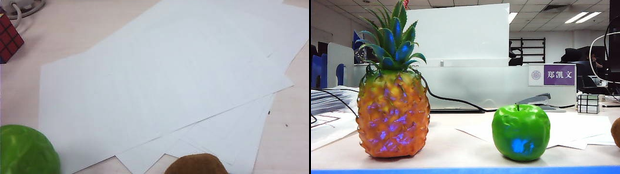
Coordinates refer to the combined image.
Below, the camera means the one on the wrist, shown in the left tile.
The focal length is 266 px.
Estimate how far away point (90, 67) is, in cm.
39.1
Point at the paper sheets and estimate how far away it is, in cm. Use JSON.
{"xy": [177, 74], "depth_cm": 35.8}
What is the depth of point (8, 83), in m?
0.390
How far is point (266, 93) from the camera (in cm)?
31.2
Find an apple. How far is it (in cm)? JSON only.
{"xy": [23, 169], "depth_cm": 20.9}
